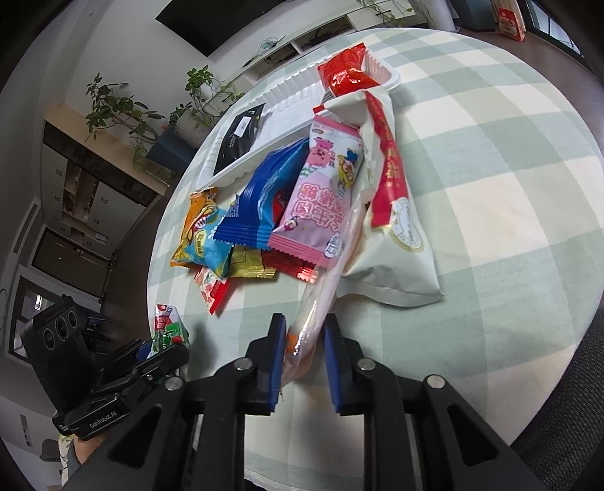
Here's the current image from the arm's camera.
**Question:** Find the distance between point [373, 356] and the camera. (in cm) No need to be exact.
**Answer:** Point [373, 356] is at a depth of 11 centimeters.

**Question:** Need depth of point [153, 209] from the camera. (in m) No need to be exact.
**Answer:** The distance from the camera to point [153, 209] is 2.69 meters.

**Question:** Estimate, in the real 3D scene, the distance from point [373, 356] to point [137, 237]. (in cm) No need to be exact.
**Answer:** Taking depth into account, point [373, 356] and point [137, 237] are 368 centimeters apart.

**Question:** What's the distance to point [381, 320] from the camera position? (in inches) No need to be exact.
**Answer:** The z-distance from the camera to point [381, 320] is 5 inches.

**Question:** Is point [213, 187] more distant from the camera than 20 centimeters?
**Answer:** Yes.

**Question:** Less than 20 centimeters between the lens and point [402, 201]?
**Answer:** Yes.

